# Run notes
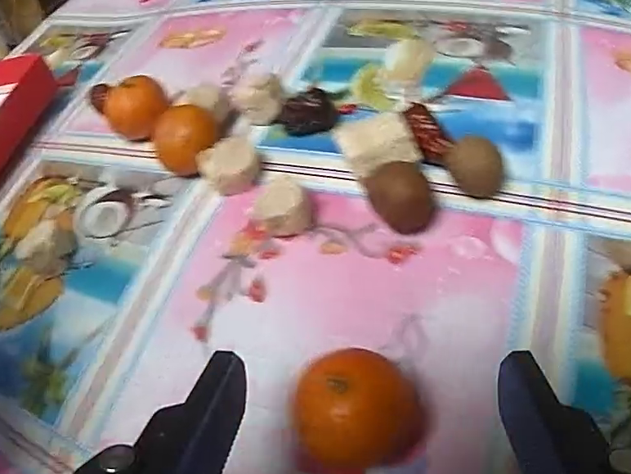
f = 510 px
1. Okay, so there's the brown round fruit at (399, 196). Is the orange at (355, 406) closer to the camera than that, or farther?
Closer.
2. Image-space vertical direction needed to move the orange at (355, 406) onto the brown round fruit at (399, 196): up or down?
Up.
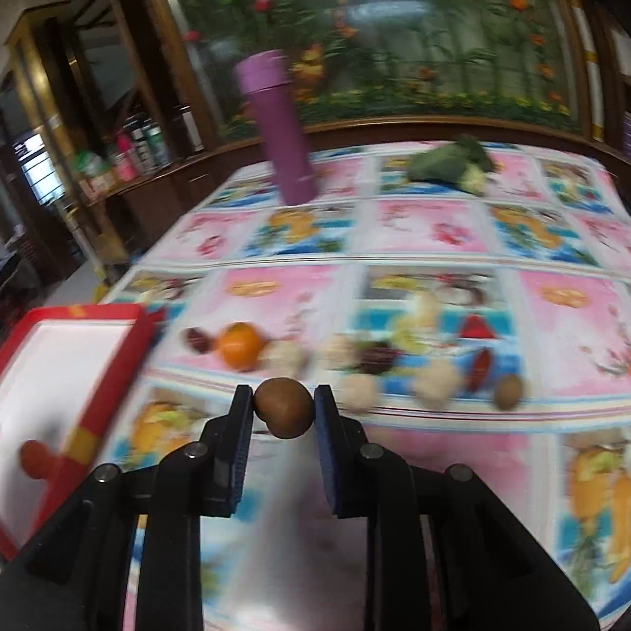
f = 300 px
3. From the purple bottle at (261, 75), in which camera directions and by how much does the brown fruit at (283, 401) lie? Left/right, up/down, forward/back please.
0.025 m right, 0.332 m down, 0.163 m back.
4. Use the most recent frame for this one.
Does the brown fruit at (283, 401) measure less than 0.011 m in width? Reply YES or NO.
NO.
